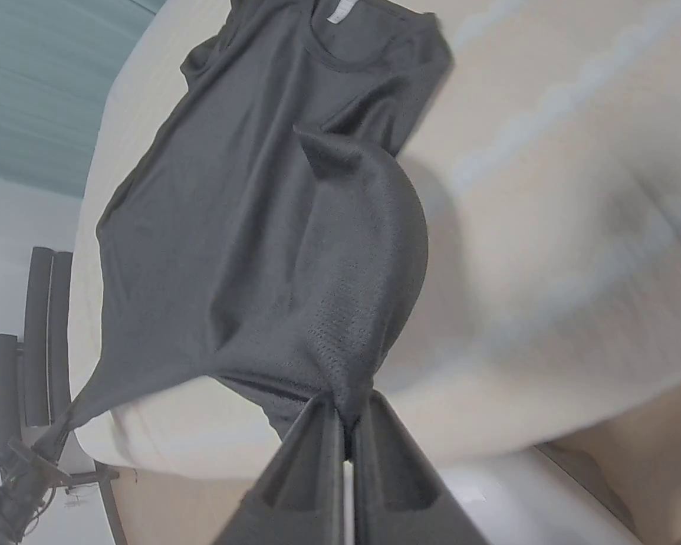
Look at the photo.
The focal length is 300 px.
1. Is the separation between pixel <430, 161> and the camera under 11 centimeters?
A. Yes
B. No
B. No
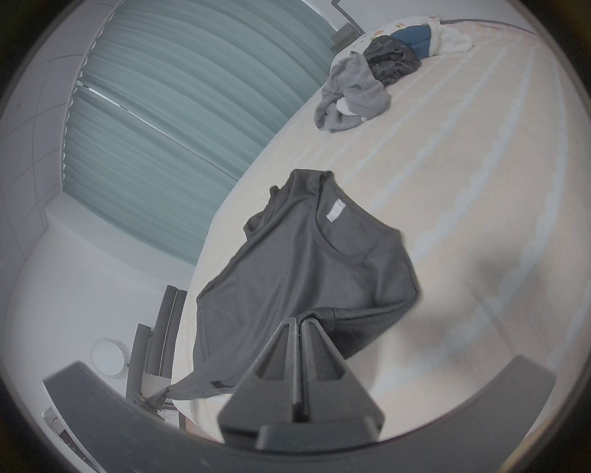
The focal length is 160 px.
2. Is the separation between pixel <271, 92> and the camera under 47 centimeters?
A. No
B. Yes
A. No
